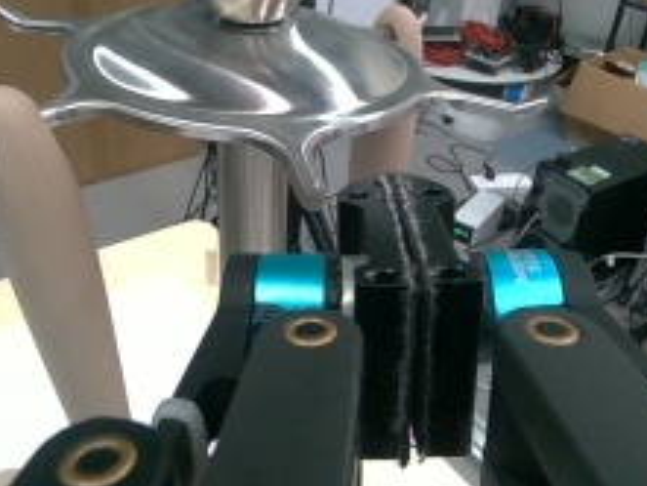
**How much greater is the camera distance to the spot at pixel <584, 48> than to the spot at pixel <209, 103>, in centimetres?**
286.5 cm

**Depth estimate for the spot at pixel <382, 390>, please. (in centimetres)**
8.6 cm

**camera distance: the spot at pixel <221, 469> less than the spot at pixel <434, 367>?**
yes

